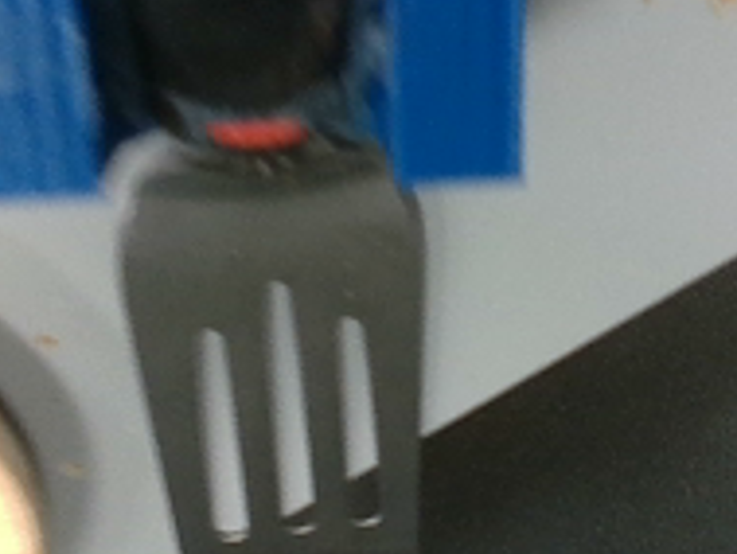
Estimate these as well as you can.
Give the depth of the point at <259, 212> relative to the camera. -> 6.4 inches
distance from camera to the point at <469, 513>? -> 15.1 inches
Of the two, the point at <446, 91> and the point at <193, 216>, which one is farther back? -> The point at <193, 216>
How far does the point at <193, 216> sit from the point at <719, 466>? -> 9.1 inches
From this vantage point, how far off is the point at <719, 466>? -> 13.6 inches
Which one's further back, the point at <87, 150> or the point at <653, 9>? -> The point at <653, 9>
